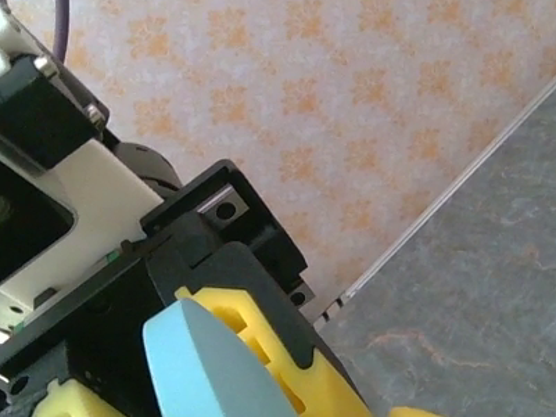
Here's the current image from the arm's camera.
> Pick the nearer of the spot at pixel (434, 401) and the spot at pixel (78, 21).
The spot at pixel (434, 401)
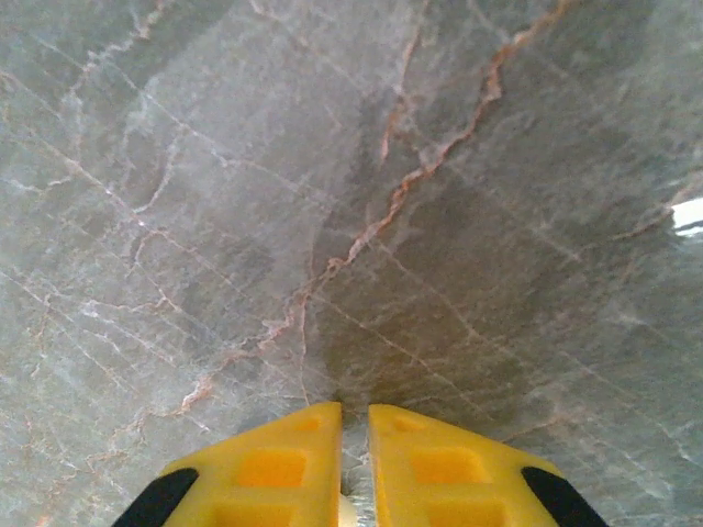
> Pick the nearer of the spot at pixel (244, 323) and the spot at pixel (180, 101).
The spot at pixel (180, 101)
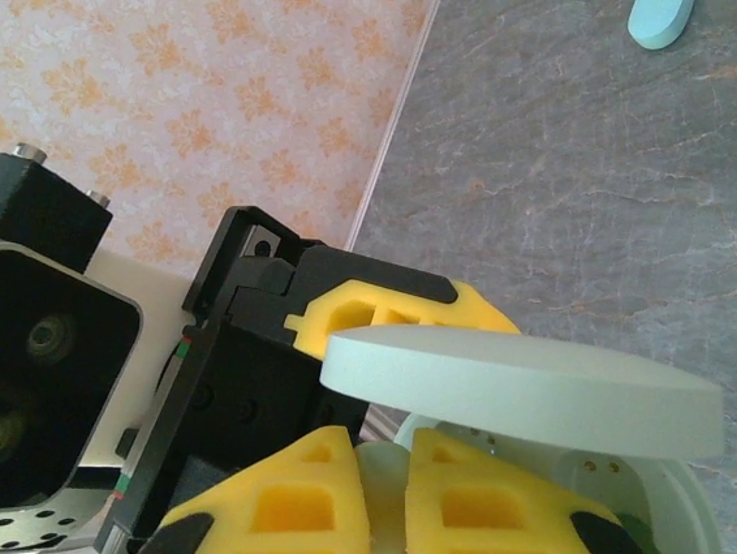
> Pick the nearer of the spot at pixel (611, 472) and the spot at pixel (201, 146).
The spot at pixel (611, 472)
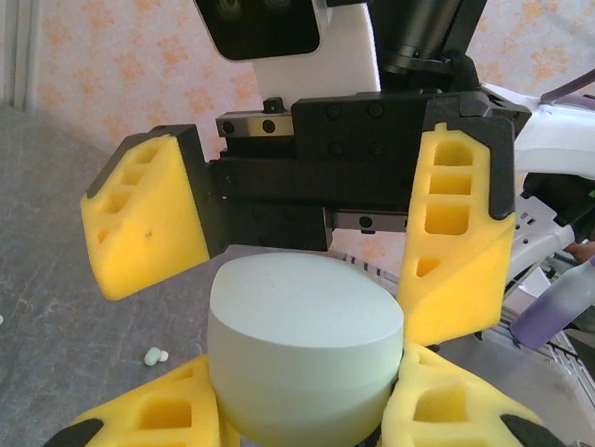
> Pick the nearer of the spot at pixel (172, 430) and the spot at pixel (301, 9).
The spot at pixel (172, 430)
